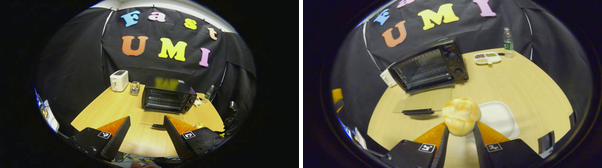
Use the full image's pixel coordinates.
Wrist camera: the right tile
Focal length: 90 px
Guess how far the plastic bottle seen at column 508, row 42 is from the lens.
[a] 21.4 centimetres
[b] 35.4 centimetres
b

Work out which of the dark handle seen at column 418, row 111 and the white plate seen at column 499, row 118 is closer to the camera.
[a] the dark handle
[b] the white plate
b

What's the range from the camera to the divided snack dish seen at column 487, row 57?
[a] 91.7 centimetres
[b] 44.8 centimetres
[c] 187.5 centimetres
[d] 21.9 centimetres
b

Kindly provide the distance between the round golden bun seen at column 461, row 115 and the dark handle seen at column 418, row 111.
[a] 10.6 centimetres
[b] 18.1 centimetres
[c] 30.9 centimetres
b

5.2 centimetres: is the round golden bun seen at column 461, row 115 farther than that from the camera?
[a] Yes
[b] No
a

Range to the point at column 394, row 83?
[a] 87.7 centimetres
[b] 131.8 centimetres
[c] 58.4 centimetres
c

